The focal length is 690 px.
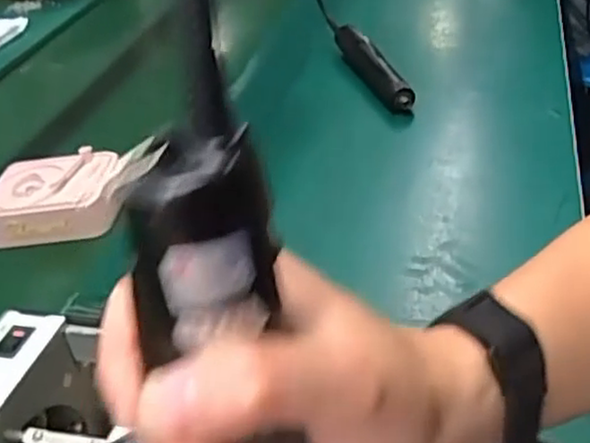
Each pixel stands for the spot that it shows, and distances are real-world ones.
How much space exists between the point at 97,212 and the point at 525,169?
435 millimetres

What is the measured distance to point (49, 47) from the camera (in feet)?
3.864

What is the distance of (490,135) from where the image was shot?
2.434ft

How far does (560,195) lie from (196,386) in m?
0.546

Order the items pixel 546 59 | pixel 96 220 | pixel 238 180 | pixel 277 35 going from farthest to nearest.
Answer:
pixel 277 35, pixel 546 59, pixel 96 220, pixel 238 180

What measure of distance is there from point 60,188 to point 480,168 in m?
0.430

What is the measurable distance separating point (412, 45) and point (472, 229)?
0.537 meters

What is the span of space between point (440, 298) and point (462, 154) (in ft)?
0.694

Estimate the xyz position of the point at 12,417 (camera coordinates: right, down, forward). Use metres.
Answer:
(-0.146, 0.101, 0.395)

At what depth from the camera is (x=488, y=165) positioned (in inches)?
27.40

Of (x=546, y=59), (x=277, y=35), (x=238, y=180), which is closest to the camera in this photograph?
(x=238, y=180)

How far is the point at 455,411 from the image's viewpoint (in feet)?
0.789

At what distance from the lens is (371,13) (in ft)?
3.698

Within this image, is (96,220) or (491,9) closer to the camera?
(96,220)

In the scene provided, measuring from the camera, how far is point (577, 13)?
1.306 m

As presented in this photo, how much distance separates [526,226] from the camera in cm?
62.5

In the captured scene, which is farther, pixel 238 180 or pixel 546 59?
pixel 546 59

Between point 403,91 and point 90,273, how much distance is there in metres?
0.396

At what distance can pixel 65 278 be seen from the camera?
0.763m

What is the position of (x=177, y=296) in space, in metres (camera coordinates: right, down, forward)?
(-0.029, 0.019, 0.185)

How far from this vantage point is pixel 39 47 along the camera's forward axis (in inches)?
46.13

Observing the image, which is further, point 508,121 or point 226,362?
point 508,121

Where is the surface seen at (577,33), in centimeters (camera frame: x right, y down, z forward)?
(57.0, -37.8, 131.5)
